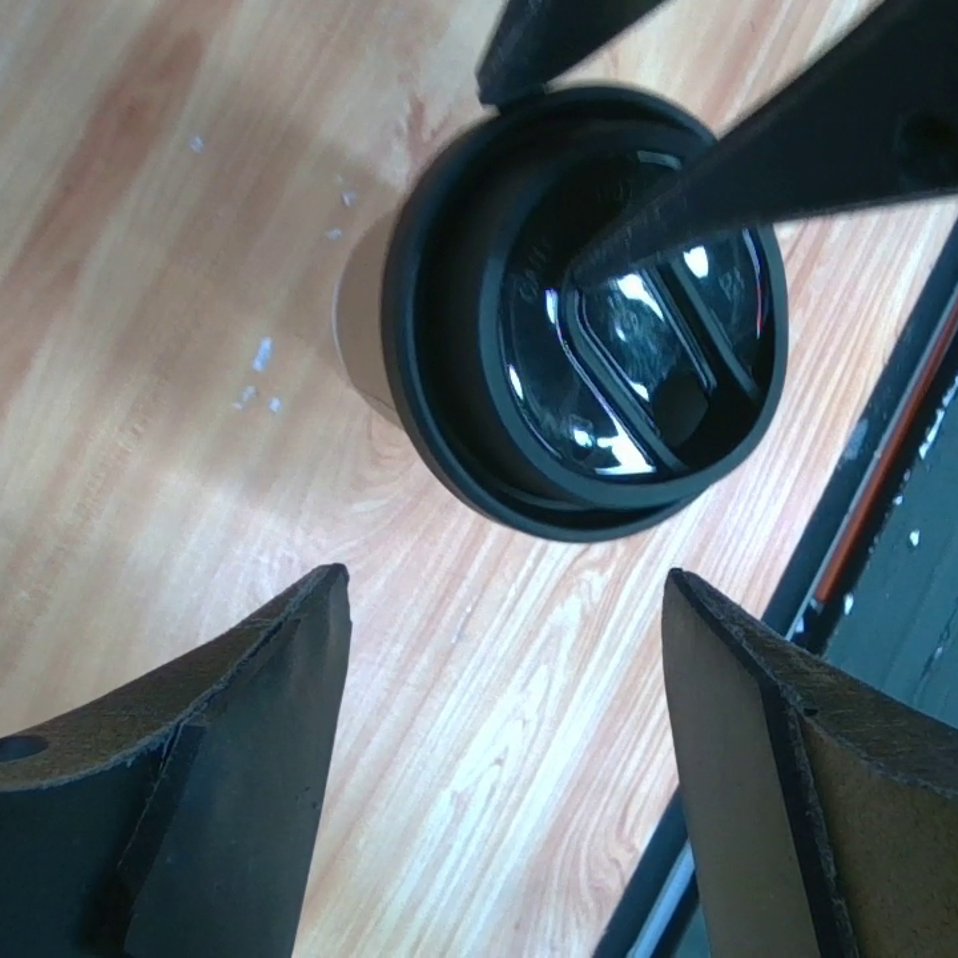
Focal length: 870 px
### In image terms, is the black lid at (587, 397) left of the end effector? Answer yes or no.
no

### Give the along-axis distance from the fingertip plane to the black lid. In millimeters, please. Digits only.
35

